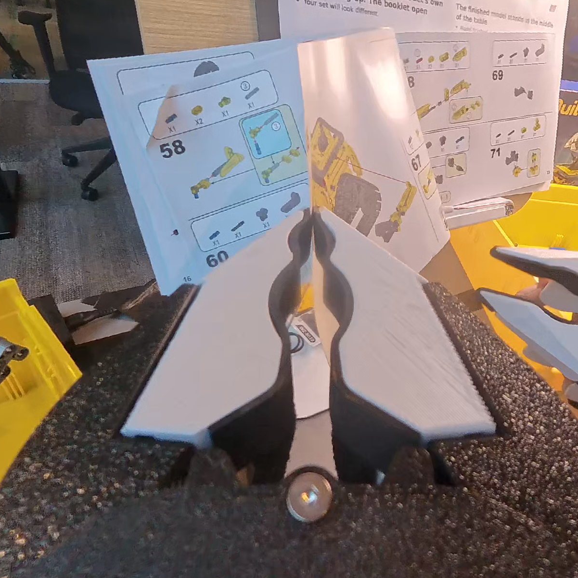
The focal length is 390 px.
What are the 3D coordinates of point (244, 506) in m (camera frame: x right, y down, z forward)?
(-0.005, 0.028, 0.055)

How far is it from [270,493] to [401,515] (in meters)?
0.018

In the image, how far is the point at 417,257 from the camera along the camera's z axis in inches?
8.32

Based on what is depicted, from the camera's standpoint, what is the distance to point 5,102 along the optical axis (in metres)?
2.570

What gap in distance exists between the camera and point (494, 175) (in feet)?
1.003

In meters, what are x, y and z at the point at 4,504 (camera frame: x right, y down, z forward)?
(-0.039, 0.029, 0.062)

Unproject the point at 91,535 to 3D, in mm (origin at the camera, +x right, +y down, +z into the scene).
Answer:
(-24, 30, 54)

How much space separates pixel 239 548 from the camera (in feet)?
0.169

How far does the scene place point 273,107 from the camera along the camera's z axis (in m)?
0.212

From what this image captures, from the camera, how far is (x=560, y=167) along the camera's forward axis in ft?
1.690

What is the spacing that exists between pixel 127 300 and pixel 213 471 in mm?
396

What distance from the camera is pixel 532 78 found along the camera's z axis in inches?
11.63

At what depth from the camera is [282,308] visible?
98 mm

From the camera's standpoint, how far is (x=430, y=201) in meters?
0.215
